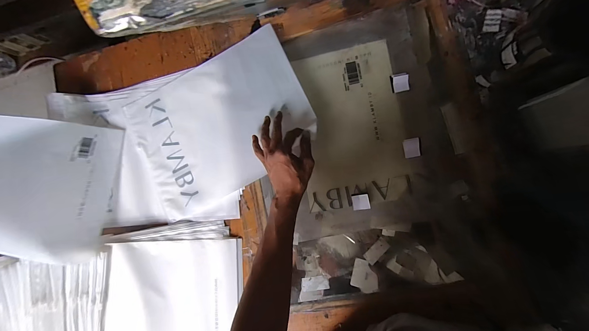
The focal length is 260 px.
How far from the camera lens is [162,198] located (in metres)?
0.591

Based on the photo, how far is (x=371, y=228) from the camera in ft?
1.734

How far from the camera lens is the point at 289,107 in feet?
1.732

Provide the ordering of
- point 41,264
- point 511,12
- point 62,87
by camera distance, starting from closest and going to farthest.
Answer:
point 511,12 → point 41,264 → point 62,87

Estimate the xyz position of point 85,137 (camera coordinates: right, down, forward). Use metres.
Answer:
(-0.475, -0.064, 0.592)

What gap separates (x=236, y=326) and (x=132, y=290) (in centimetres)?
39.4

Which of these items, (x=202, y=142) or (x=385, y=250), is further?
(x=202, y=142)

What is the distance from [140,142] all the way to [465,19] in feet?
2.430

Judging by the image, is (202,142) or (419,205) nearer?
(419,205)

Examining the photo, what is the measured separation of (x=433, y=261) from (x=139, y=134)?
0.691m

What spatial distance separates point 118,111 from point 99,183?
0.174 metres

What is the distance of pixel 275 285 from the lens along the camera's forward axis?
1.352 ft

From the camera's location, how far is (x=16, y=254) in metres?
0.545

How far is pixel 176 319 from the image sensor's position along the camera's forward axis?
562mm

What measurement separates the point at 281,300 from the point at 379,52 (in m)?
0.506

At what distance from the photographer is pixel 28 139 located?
0.581m

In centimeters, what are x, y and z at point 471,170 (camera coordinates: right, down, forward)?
(34.4, 0.9, 50.6)

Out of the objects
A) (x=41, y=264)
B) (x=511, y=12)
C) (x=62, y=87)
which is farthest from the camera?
(x=62, y=87)

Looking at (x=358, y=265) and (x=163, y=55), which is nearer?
(x=358, y=265)

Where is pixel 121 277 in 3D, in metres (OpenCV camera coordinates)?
(-0.396, 0.257, 0.597)

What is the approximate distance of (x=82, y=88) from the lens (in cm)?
64.9

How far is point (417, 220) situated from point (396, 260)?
0.092 metres

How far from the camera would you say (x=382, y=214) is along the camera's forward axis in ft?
1.721
